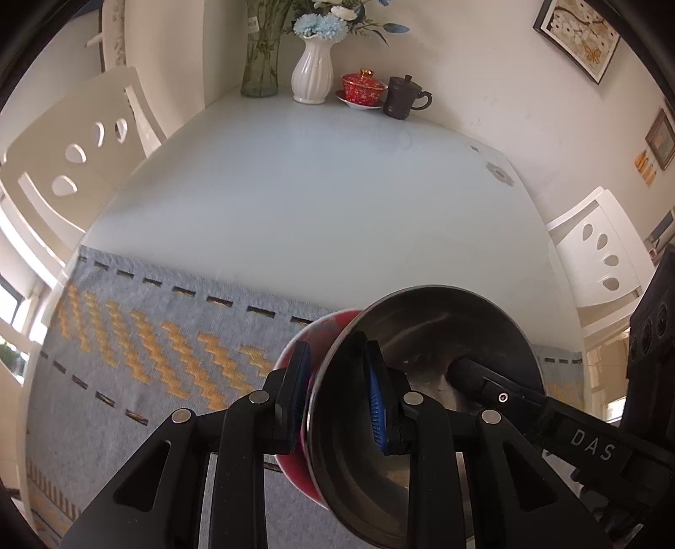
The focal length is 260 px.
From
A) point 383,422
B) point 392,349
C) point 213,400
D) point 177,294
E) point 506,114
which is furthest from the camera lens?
point 506,114

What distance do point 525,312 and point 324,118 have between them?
0.492 m

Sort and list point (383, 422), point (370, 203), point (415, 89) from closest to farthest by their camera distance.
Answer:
1. point (383, 422)
2. point (370, 203)
3. point (415, 89)

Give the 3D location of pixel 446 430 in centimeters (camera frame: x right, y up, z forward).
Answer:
(3.2, -4.3, 6.0)

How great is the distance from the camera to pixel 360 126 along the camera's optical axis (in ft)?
1.488

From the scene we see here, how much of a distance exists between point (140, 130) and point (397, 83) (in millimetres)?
572

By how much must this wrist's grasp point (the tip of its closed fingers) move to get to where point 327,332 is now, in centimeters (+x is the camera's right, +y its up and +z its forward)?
(-0.4, 0.7, 1.1)

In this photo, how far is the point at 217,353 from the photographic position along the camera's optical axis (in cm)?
19.1

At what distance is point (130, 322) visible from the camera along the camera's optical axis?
18.4cm

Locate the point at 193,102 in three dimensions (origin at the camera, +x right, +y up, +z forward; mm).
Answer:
(-312, 397, 409)

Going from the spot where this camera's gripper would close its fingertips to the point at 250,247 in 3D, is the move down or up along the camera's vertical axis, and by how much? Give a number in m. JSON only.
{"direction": "up", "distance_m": 0.070}

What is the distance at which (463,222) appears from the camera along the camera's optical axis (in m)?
0.343

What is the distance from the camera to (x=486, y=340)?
122 millimetres

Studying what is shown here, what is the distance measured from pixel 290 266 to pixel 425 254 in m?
0.157

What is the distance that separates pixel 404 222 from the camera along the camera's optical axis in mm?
314

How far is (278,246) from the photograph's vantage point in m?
0.258

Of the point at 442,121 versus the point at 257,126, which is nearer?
the point at 257,126

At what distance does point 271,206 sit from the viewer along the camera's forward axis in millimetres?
287

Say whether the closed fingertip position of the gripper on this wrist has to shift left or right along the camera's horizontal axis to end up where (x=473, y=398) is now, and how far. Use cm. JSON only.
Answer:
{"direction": "right", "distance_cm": 7.3}

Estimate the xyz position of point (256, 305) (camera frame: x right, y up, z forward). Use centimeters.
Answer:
(-6.8, -2.1, 21.9)

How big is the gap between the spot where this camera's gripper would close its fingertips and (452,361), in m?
0.068

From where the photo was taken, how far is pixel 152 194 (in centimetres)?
26.8

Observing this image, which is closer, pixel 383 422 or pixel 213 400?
pixel 383 422

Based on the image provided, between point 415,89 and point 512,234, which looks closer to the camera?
point 512,234

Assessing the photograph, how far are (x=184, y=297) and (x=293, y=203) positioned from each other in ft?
0.538

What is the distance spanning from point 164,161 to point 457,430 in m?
0.453
